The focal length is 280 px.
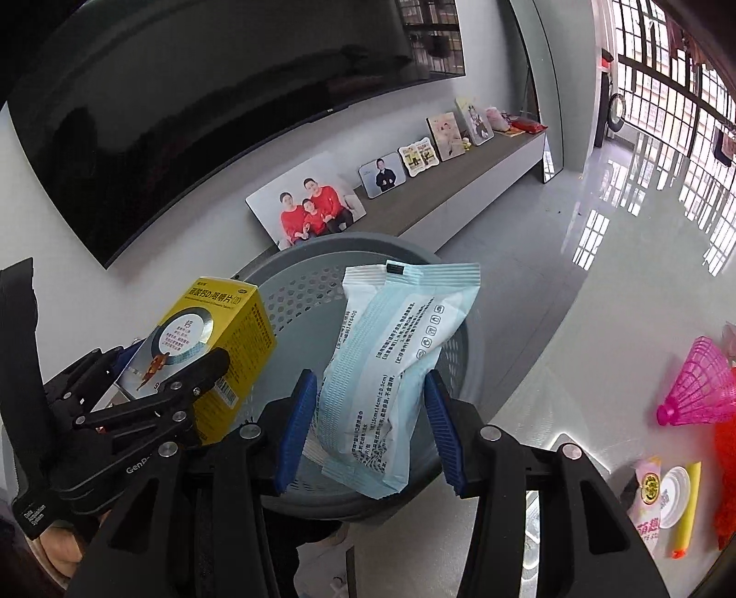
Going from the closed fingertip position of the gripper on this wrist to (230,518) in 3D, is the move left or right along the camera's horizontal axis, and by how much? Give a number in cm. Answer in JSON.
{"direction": "left", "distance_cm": 3.1}

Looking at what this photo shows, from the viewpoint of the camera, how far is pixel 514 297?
3.406ft

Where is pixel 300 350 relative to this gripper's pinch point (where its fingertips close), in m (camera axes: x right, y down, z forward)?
(-0.094, 0.014, 0.240)

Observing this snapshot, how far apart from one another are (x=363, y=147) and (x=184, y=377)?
97.0 cm

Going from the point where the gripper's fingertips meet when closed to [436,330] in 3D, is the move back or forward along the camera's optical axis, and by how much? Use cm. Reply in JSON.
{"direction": "back", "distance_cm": 2.0}

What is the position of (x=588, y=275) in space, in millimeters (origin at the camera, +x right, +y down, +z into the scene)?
(176, -30, 176)

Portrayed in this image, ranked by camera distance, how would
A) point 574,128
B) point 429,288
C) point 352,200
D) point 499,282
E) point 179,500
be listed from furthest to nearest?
point 574,128 → point 499,282 → point 352,200 → point 429,288 → point 179,500

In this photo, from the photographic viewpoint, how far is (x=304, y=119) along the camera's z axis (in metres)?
0.615

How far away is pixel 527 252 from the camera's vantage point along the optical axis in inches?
45.45

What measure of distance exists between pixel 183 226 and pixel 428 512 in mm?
821

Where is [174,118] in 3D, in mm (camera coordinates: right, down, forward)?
(-434, -432, 399)

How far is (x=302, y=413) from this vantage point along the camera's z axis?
92 mm

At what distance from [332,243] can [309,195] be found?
0.554m

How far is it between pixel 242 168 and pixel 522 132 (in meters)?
1.354

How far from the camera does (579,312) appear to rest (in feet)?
0.530

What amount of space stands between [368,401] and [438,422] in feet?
0.093

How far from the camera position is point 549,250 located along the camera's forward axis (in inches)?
44.96

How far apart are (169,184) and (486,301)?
1115 mm

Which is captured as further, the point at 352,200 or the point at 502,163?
the point at 502,163

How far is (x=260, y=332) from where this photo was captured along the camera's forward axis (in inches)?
7.98

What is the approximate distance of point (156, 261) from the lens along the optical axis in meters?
0.617

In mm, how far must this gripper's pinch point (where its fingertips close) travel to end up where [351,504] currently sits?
80

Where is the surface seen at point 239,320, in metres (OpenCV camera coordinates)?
(-0.088, 0.005, 0.177)

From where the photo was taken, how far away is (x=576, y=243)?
3.737 ft

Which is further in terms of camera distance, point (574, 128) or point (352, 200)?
point (574, 128)

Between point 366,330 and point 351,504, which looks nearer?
point 366,330

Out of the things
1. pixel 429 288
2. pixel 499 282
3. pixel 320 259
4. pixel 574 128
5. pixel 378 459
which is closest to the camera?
pixel 378 459
